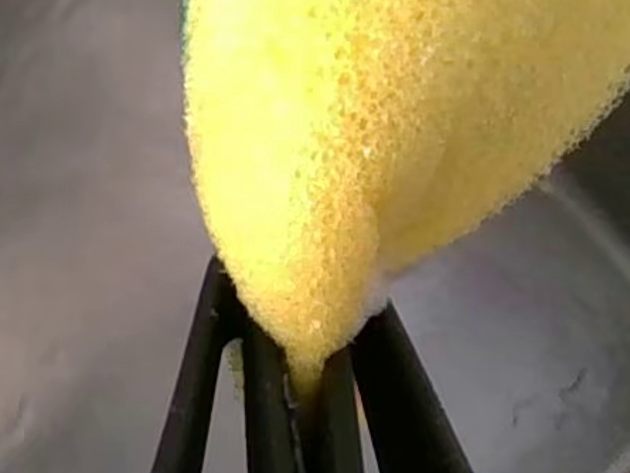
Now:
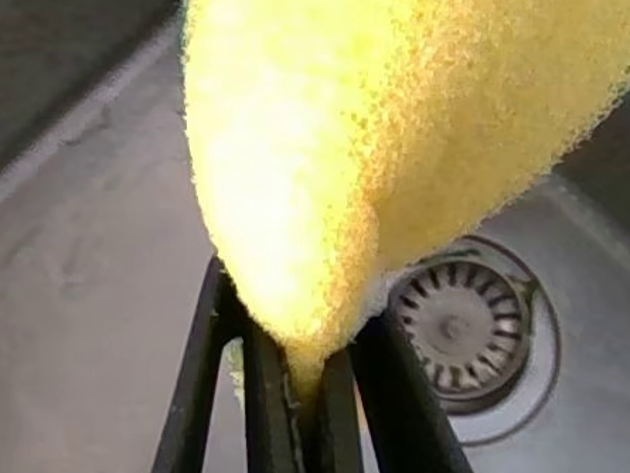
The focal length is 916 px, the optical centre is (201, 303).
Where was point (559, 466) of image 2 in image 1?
[427, 314]
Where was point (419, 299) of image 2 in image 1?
hidden
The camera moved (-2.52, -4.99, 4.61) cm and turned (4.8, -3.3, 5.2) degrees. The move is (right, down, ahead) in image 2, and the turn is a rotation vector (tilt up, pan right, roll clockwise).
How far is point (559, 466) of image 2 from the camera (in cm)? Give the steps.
Same point in image 1: (427, 314)
Lens distortion: small
Corrected for the turn = (427, 314) rotated by (-4.8, 3.3, -5.2) degrees = (488, 368)
Parallax in y = 368 - 466 = -98 px
Pixels from centre = 368 - 303 = 65 px
Depth = (focal length * move down - pixels from centre * move ahead) / parallax = (916 * (-4.99) - 65 * 4.61) / (-98) = (-4570.84 - 299.65) / (-98) = -4870.49 / (-98) = 49.7 cm
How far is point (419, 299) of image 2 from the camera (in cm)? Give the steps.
Same point in image 1: hidden, so can't triangulate
Depth by eye: about 52.0 cm
